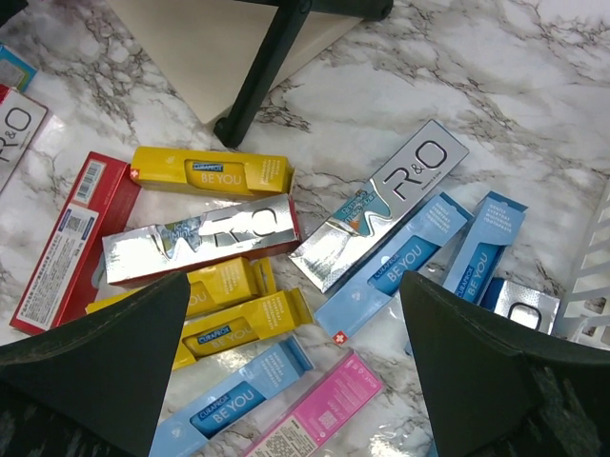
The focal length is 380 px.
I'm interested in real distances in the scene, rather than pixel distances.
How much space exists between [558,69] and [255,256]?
36.5 cm

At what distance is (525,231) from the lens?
0.356m

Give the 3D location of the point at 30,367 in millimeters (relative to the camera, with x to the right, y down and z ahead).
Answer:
(-48, 24, 64)

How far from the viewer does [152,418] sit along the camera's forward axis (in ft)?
0.372

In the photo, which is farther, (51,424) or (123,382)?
(123,382)

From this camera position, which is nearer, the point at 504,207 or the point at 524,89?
the point at 504,207

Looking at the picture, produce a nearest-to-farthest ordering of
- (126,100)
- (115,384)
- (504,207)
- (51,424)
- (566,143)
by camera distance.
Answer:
(51,424) < (115,384) < (504,207) < (566,143) < (126,100)

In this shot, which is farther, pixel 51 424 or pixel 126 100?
pixel 126 100

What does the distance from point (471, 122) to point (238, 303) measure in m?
0.296

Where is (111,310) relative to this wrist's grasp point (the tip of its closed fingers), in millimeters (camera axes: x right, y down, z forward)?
(-47, 2, -47)

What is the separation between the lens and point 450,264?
341mm

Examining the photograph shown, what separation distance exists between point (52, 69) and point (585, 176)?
0.609 metres

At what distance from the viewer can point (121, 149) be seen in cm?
42.2

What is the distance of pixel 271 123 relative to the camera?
407mm

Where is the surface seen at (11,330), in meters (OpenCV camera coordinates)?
(-0.317, 0.108, 0.397)

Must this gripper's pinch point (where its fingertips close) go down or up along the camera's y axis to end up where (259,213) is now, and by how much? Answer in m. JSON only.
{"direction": "up", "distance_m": 0.035}

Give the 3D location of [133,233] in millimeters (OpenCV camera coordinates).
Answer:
(-166, 3, 356)

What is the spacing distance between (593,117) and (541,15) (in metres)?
0.126

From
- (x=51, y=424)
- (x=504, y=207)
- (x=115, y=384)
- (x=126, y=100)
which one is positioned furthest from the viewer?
(x=126, y=100)

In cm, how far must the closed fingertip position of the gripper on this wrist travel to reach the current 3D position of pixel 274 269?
22.9

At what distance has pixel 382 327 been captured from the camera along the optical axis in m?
0.354

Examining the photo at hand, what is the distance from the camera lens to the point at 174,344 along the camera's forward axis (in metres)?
0.134

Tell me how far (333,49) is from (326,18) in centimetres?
3.3

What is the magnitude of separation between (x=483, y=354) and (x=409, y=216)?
0.286 metres

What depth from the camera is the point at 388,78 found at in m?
0.402

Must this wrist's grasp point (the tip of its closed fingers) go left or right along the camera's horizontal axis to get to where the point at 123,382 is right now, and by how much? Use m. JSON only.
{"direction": "left", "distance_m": 0.042}

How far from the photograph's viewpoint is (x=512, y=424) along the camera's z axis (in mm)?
69
